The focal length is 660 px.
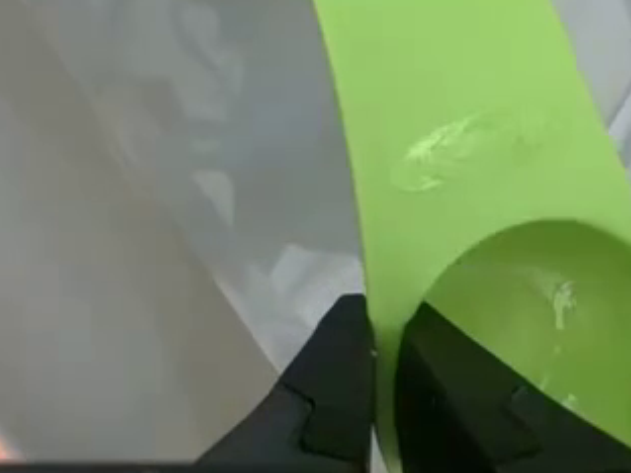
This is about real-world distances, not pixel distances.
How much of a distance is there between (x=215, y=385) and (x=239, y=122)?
67 millimetres

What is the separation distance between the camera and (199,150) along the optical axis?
0.482ft

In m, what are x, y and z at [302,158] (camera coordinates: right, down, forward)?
(-0.003, -0.018, 0.148)

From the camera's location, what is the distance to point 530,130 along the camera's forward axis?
0.328ft

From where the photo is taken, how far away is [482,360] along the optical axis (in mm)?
76

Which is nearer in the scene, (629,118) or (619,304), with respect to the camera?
(619,304)

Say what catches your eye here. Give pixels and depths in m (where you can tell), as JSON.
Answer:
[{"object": "green measuring cup", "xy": [460, 110]}, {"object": "bowl", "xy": [417, 277], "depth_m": 0.096}]

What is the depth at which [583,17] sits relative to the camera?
139mm

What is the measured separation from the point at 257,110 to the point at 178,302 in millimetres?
50

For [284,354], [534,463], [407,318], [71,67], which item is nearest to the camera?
[534,463]

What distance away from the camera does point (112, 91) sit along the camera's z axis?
14.2 cm

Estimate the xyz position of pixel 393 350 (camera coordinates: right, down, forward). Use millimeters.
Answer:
(10, 15, 86)

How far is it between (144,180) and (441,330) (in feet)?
0.290

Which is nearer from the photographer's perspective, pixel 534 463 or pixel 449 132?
pixel 534 463

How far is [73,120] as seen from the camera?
0.145 meters

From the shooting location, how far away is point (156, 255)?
0.155 meters

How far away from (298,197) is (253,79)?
0.028 m

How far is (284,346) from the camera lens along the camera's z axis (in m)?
0.163
